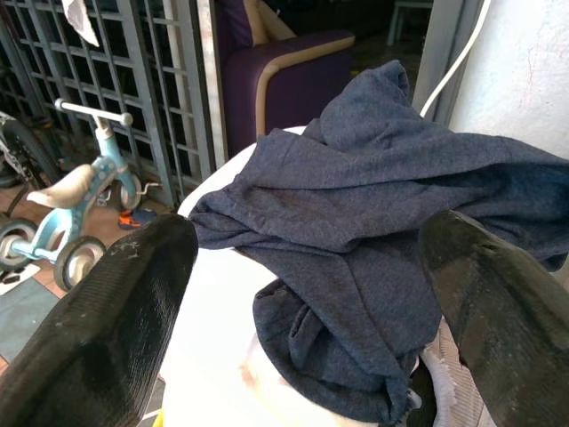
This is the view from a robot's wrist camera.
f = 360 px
The depth at the navy garment near (x=373, y=222) is 19 centimeters.
Along the camera's viewing axis, the spot at pixel (x=301, y=399) is 16 centimeters out.
In the comparison between the spot at pixel (x=76, y=289) and the spot at pixel (x=276, y=213), the closer to the camera is the spot at pixel (x=76, y=289).
The vector from the navy garment near (x=373, y=222) to the spot at pixel (x=550, y=278) has a length of 12 centimeters.
From the camera's viewpoint, the farther of the spot at pixel (x=445, y=20) and the spot at pixel (x=362, y=315) is the spot at pixel (x=445, y=20).
distance from the spot at pixel (x=301, y=399) to the spot at pixel (x=276, y=213) is roughly 9 centimeters
Measured in 3D, the distance from the spot at pixel (x=76, y=289) to the spot at pixel (x=398, y=180) is 18 centimeters.
